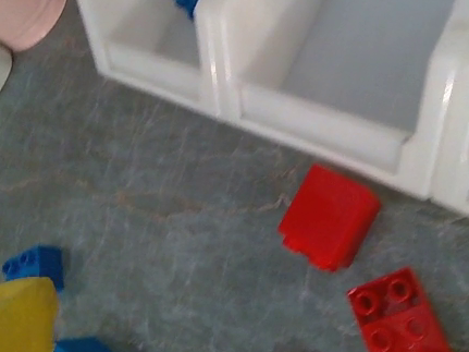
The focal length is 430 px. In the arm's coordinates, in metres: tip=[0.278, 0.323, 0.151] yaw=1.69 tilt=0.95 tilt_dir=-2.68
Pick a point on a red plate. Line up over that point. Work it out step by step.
Red plate: pixel (407, 332)
Spot straight below the gripper: (380, 311)
Offset right in the image: about 0.011 m
Offset up in the image: about -0.009 m
Image right, in the arm's axes = (cos(yaw), sin(yaw)) = (cos(1.69), sin(1.69)) = (-0.119, 0.993)
Image up, in the arm's axes = (-sin(yaw), cos(yaw)) = (-0.993, -0.119)
Move = offset right * image right + offset up * image up = 0.011 * (-0.119, 0.993) + (-0.009) * (-0.993, -0.119) = (0.008, 0.012) m
Goal = tip + move = (0.278, 0.323) + (0.008, 0.012) = (0.286, 0.335) m
Length of the move = sqrt(0.008^2 + 0.012^2) = 0.014 m
Lined up to begin with (within 0.02 m)? 0.014 < 0.02, so yes
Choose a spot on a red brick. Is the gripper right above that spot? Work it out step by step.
Red brick: pixel (329, 215)
Spot straight below the gripper: (380, 311)
Offset right in the image: about -0.017 m
Offset up in the image: about 0.041 m
Image right, in the arm's axes = (cos(yaw), sin(yaw)) = (cos(1.69), sin(1.69)) = (-0.119, 0.993)
Image up, in the arm's axes = (-sin(yaw), cos(yaw)) = (-0.993, -0.119)
Move = offset right * image right + offset up * image up = -0.017 * (-0.119, 0.993) + 0.041 * (-0.993, -0.119) = (-0.039, -0.022) m
Goal = tip + move = (0.278, 0.323) + (-0.039, -0.022) = (0.239, 0.301) m
Length of the move = sqrt((-0.039)^2 + (-0.022)^2) = 0.045 m
Lined up (within 0.02 m)? 0.045 >= 0.02, so no
